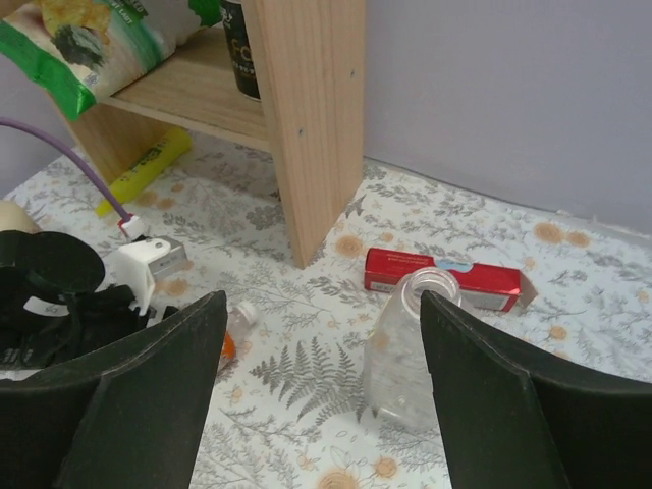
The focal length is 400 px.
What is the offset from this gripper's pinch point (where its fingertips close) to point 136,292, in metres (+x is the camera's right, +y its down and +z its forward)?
(-0.177, 0.022, 0.224)

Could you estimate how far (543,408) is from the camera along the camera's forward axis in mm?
64

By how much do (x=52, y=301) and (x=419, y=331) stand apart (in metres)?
0.260

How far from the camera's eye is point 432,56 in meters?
0.538

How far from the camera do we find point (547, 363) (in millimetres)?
81

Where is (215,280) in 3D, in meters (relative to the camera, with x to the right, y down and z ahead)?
(-0.156, 0.045, 0.564)

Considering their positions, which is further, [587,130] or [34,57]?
[587,130]

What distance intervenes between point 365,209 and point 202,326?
52.7cm

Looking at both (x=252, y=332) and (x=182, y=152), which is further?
(x=182, y=152)

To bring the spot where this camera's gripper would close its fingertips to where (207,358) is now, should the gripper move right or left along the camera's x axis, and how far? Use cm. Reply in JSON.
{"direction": "left", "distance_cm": 3.6}

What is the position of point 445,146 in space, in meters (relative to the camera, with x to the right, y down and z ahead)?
(0.189, -0.163, 0.632)

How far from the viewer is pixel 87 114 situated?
1.970 ft

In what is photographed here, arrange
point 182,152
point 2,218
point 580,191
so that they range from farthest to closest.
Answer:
point 182,152
point 580,191
point 2,218

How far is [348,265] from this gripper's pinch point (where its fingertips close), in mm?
419

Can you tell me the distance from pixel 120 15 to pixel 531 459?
55.5cm

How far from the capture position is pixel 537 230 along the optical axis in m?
0.584

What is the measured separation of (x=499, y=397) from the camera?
8.0 centimetres

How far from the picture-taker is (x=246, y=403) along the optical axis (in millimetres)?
456

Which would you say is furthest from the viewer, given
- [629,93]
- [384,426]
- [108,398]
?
[629,93]

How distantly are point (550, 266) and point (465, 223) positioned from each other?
0.425ft

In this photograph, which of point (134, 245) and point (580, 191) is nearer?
point (134, 245)

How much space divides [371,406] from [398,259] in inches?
7.10

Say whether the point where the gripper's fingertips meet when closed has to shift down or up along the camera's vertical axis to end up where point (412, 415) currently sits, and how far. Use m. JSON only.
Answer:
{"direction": "down", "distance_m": 0.145}

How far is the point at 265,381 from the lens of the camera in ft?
1.545

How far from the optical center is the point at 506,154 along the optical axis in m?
0.593

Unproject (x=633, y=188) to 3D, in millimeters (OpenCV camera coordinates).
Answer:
(423, -83, 545)

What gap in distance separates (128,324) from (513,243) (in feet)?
1.647
